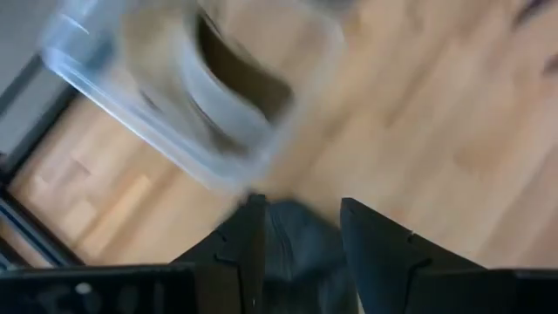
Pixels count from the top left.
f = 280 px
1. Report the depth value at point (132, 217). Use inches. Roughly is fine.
Maybe 16 in.
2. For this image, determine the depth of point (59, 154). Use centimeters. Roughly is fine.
The depth is 43 cm.
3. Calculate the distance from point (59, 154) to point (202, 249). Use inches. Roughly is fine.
Somewhere around 19 in.
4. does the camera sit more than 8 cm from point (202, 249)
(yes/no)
no
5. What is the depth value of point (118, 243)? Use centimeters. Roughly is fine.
Close to 41 cm.
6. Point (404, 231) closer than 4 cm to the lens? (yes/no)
no
